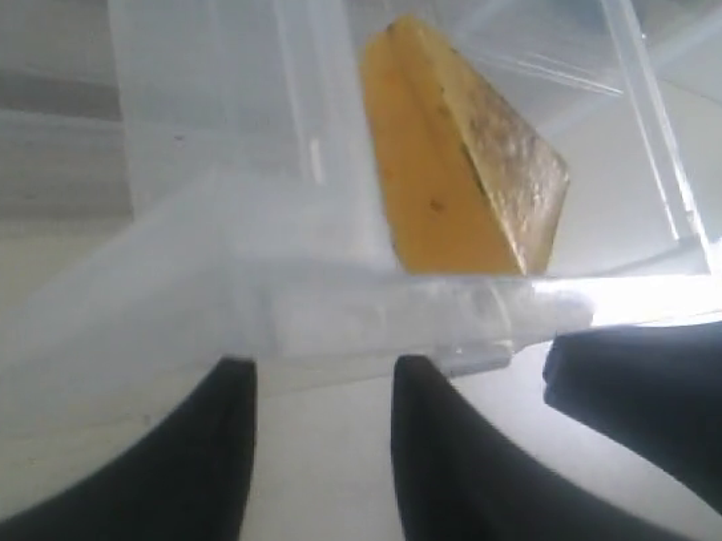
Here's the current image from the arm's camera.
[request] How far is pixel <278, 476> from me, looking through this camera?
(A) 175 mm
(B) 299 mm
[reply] B
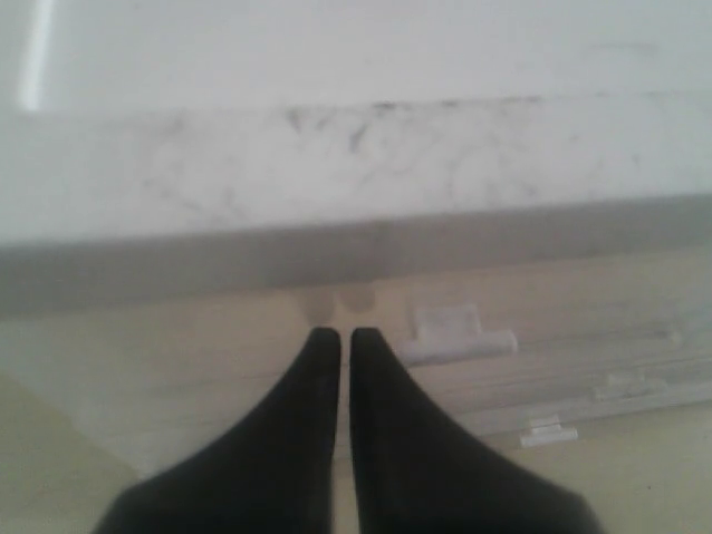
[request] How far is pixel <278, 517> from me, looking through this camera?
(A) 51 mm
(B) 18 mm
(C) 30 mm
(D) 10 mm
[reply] A
